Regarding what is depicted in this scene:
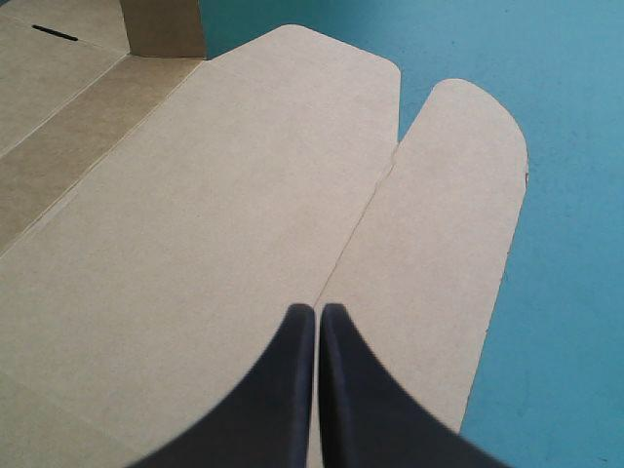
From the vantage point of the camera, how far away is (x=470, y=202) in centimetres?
35.2

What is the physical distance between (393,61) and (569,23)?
7.87 inches

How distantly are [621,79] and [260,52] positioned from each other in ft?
1.092

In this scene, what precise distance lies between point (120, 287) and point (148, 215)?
0.057 m

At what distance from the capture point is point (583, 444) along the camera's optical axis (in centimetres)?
25.2

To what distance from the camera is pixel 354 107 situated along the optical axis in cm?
41.4

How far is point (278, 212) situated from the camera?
13.47 inches

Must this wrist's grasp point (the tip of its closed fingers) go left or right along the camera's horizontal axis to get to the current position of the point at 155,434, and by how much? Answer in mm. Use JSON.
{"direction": "left", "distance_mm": 81}

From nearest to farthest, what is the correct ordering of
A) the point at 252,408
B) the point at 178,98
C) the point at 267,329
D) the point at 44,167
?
the point at 252,408 → the point at 267,329 → the point at 44,167 → the point at 178,98

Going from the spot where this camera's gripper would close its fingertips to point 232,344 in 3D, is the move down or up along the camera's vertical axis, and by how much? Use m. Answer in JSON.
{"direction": "down", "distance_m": 0.045}

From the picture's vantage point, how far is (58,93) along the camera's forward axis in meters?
0.417

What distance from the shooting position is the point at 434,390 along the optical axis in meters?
0.268

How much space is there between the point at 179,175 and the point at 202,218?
4.7 centimetres

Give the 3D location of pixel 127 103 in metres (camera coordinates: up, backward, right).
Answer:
(0.091, -0.410, -0.155)

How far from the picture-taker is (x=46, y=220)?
0.333 m

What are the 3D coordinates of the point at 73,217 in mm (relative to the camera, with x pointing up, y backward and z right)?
(-4, -335, -163)

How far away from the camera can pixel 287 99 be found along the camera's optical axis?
1.376 feet

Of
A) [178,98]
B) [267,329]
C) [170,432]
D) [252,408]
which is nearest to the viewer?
[252,408]

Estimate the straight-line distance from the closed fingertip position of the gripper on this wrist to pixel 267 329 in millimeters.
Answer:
171

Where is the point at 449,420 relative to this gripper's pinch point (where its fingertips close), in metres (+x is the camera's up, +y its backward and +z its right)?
(-0.079, -0.137, 0.073)

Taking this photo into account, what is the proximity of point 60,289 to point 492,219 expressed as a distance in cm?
28.9

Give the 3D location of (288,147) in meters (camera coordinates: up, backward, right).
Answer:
(0.051, -0.382, -0.018)

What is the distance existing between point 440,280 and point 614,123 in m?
0.228

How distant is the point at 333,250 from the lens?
1.062 ft

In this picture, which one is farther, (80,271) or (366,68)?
(366,68)

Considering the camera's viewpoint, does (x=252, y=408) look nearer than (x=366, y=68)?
Yes

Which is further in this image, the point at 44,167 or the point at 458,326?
the point at 44,167
